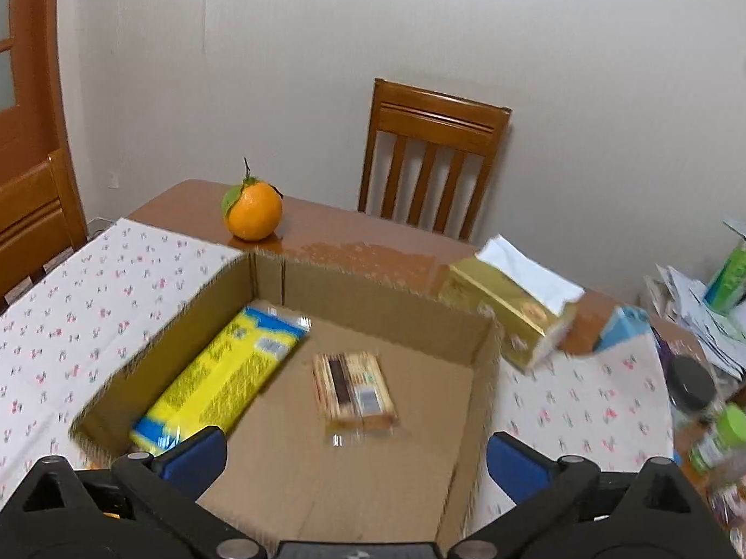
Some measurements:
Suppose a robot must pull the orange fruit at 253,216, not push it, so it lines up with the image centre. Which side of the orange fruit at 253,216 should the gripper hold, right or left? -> Right
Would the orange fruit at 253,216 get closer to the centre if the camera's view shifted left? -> Yes
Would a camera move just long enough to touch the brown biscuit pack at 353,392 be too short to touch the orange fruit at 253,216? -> Yes
